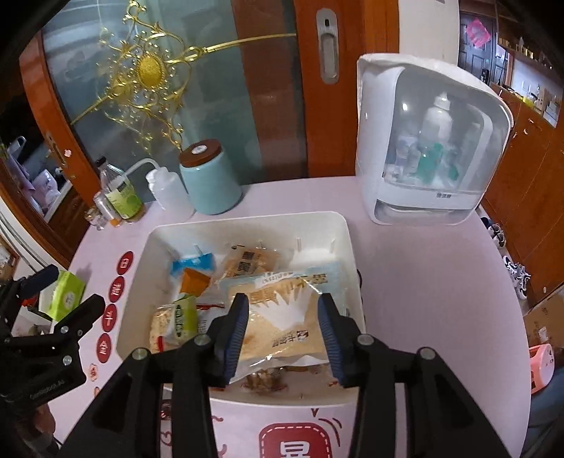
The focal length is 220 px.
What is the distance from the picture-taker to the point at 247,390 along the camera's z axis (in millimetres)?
228

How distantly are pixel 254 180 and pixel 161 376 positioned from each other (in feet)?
1.727

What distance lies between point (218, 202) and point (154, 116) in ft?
0.860

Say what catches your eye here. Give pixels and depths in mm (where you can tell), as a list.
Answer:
- green box [65,294]
- teal canister [209,178]: 371 mm
- large bread packet [285,317]: 210 mm
- white bin [246,220]: 308 mm

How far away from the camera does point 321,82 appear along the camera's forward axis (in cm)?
32.1

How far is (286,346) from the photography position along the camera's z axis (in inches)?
7.62

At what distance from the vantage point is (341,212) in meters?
0.409

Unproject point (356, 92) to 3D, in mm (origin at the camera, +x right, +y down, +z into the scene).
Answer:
(145, -294, 328)

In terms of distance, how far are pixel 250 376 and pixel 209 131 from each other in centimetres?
47.1

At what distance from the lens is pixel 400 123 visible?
0.720ft

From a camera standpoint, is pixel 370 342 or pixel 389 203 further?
pixel 389 203

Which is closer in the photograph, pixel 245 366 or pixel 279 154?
pixel 245 366

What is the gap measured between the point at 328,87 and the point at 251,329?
1.388 ft

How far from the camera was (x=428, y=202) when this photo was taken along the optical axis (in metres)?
0.288

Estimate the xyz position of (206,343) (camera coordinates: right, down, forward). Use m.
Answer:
(-0.030, 0.040, 0.075)

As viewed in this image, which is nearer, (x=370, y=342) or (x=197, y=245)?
(x=370, y=342)

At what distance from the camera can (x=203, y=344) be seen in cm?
7.4

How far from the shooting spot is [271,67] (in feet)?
1.018
